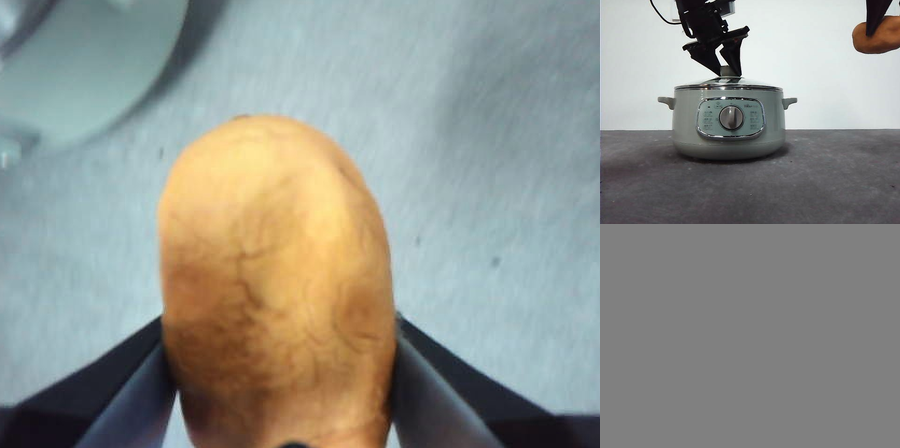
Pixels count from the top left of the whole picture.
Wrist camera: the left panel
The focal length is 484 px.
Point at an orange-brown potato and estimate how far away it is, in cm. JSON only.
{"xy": [275, 294], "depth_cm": 9.0}
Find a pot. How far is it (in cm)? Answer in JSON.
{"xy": [98, 57], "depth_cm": 26.6}
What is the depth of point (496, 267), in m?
0.336
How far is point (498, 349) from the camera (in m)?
0.336
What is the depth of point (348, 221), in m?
0.092
